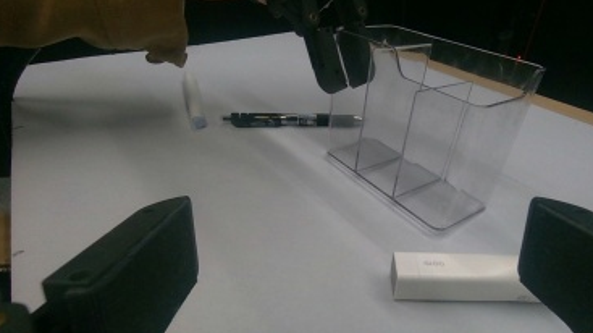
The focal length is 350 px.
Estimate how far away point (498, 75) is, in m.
0.217
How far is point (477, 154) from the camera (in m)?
0.201
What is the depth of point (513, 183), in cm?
28.3
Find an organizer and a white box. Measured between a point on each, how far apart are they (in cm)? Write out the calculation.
Organizer: pixel (430, 130), depth: about 20.0 cm
White box: pixel (453, 277), depth: about 17.8 cm
Difference in the image plane: about 7.8 cm
Depth difference = 20.0 - 17.8 = 2.2 cm
Distance = sqrt(difference in the image plane^2 + depth difference^2) = sqrt(7.8^2 + 2.2^2) = 8.1 cm
